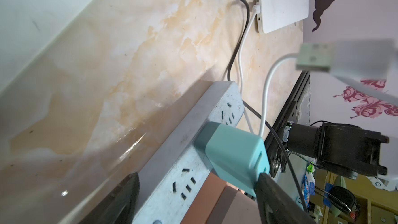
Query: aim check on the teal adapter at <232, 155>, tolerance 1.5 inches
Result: yes
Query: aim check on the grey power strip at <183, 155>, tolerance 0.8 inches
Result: yes
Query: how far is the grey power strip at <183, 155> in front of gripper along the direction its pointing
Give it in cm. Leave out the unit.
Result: 2.1
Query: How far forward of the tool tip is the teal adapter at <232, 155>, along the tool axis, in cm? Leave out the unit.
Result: 1.2
